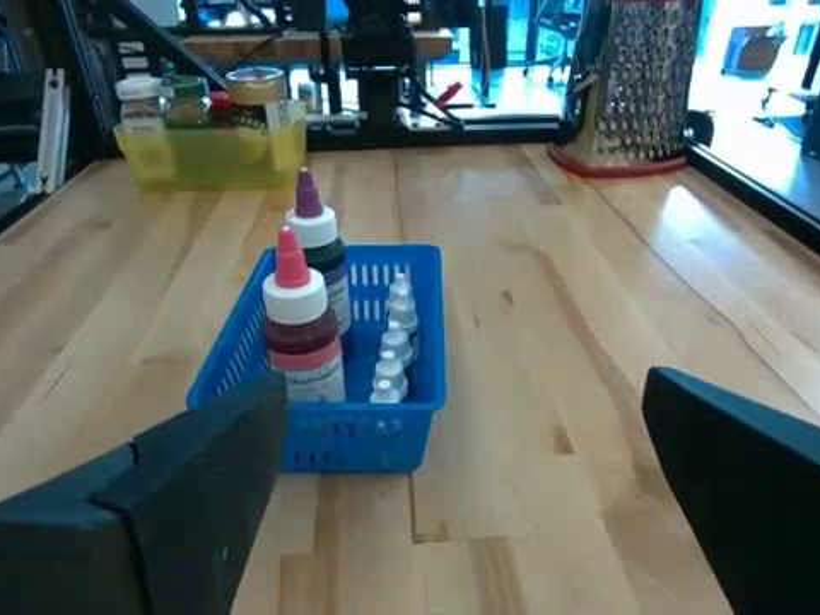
Question: gripper pushed 110 mm where it points... still short of the red cap at (291, 272)? Answer in JSON.
Answer: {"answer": true}

Question: In gripper-forward terms, how far away is the blue basket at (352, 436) from the tips in millimeters? Answer in JSON.
Answer: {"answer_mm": 119}

Question: does the gripper need to shift right to line up with the blue basket
Answer in JSON.
Answer: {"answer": false}

Question: To center the gripper on the red cap at (291, 272), go left or right? Answer in JSON.
Answer: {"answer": "left"}

Question: gripper cam: up or down to line up with the blue basket? Answer in JSON.
Answer: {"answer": "down"}

